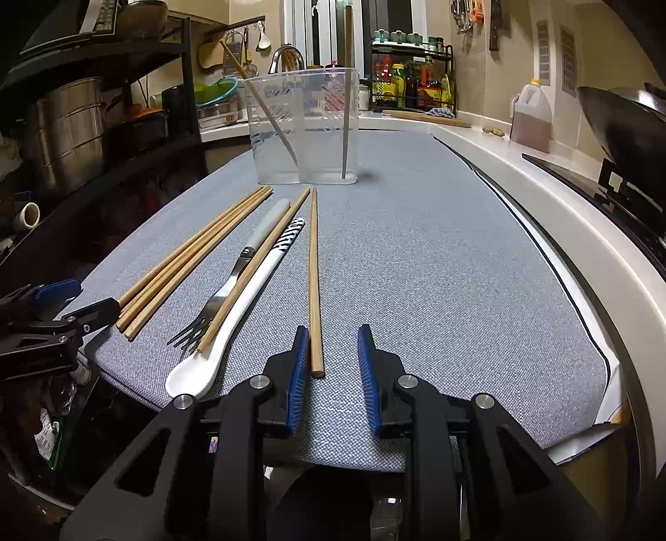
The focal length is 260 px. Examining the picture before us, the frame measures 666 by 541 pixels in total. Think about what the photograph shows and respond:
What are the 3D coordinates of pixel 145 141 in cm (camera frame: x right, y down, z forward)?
(-59.8, -41.7, 56.8)

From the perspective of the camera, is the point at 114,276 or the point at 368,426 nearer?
the point at 368,426

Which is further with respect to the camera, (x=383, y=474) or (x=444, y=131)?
(x=444, y=131)

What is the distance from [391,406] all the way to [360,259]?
129 millimetres

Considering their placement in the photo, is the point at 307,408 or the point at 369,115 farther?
the point at 369,115

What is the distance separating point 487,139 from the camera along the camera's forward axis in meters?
0.475

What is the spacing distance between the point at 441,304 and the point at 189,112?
3.181 ft

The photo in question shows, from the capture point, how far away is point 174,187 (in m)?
0.844

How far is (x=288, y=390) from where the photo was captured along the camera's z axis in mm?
76

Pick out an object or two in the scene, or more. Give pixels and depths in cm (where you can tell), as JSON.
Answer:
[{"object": "white spoon", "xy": [233, 321], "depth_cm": 13.3}, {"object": "fork", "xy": [225, 291]}, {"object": "clear plastic holder", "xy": [304, 125]}, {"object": "oil jug", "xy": [533, 117]}, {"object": "single chopstick", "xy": [314, 279], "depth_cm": 16.8}]

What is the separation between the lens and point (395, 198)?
0.276 metres

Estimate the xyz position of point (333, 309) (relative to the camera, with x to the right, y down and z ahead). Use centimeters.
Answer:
(0.0, 2.2, 14.9)

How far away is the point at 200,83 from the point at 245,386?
5.503 feet

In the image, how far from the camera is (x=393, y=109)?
96.4 cm

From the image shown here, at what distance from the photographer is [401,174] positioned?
1.126 feet

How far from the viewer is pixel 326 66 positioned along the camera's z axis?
3.270 feet

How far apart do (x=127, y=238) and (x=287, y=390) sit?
0.984ft

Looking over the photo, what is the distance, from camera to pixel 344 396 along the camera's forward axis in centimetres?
10.6
